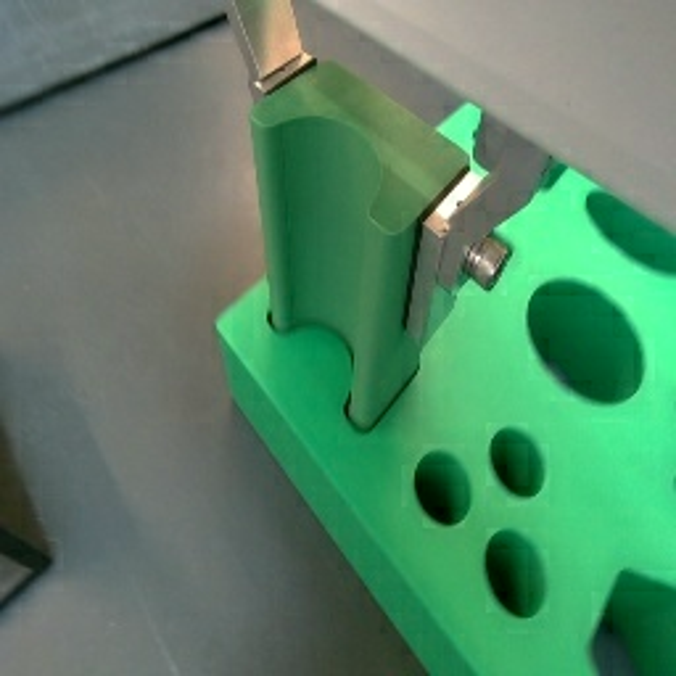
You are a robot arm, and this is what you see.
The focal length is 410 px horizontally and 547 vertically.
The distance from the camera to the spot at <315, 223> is 14.5 cm.
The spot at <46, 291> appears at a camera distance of 24.2 cm.
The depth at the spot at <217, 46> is 37.5 cm.
